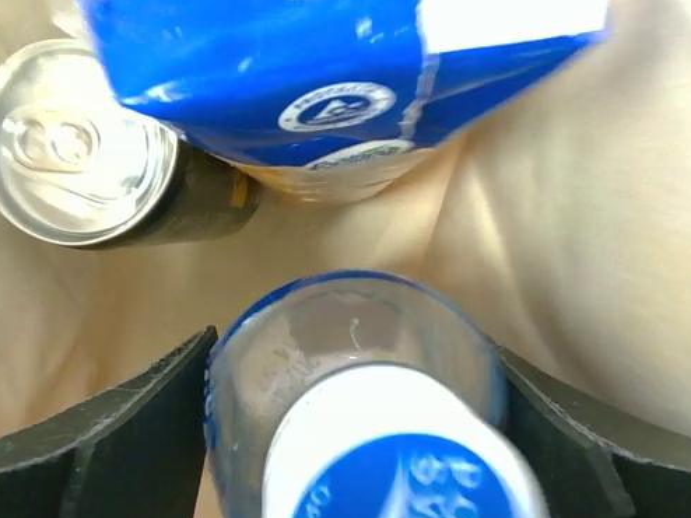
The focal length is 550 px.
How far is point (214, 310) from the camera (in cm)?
26.3
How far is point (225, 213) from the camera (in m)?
0.210
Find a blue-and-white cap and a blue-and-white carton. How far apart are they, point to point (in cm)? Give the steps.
Blue-and-white cap: pixel (392, 493), depth ≈ 6.8 cm
Blue-and-white carton: pixel (337, 45), depth ≈ 6.3 cm
Gap across the image ≈ 5.4 cm
Depth gap = 6.8 - 6.3 = 0.5 cm
Distance = √(gap across the image² + depth gap²) = √(5.4² + 0.5²) = 5.4 cm
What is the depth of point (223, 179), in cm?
18.3
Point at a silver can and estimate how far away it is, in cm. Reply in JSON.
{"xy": [74, 160], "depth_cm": 14.4}
